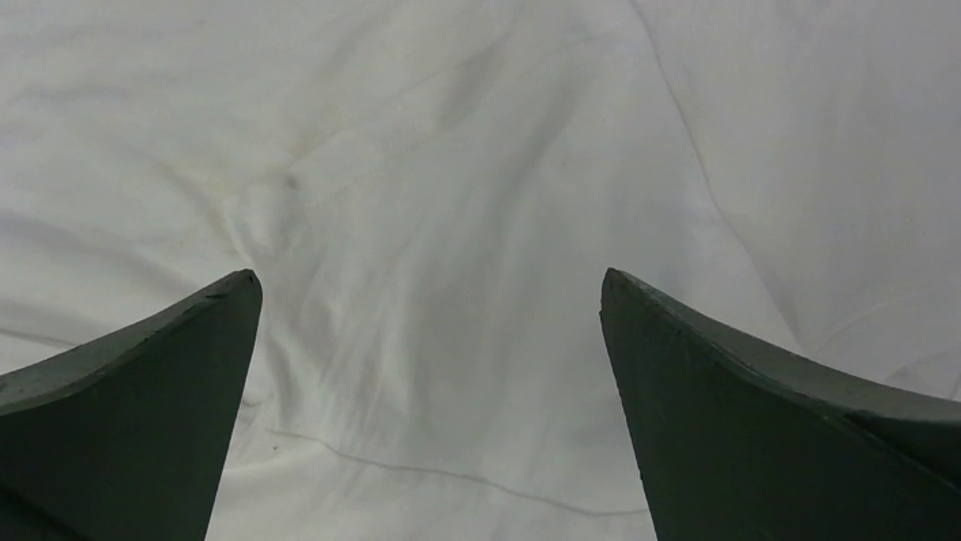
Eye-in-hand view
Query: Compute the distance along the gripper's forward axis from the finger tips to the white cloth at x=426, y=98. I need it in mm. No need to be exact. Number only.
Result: 101
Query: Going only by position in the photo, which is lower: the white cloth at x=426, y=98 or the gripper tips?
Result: the gripper tips
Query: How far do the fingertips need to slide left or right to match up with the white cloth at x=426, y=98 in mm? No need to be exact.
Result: 2 left
